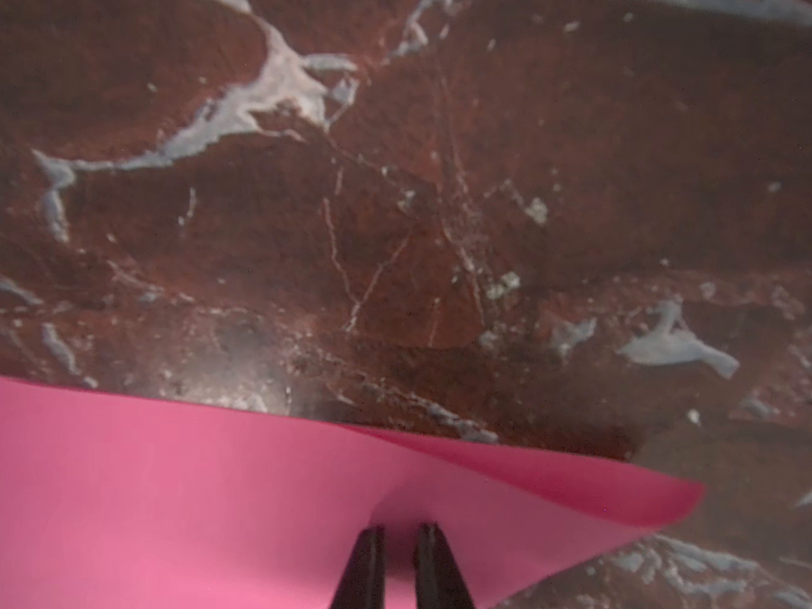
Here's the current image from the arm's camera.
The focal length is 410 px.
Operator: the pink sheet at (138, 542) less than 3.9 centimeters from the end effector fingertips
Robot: no
